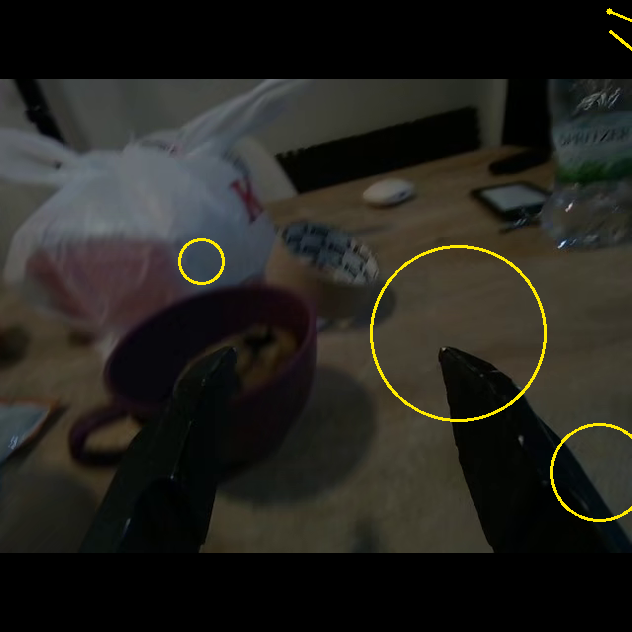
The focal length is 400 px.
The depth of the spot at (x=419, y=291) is 0.310 meters.
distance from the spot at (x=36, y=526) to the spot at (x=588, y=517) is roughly 0.228 meters
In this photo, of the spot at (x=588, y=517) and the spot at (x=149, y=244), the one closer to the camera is the spot at (x=588, y=517).
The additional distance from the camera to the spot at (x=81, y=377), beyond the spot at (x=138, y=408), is 0.127 meters.
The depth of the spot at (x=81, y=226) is 0.280 meters.
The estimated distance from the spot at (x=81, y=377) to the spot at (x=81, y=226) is 0.108 meters.
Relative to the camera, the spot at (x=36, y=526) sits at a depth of 0.190 meters.
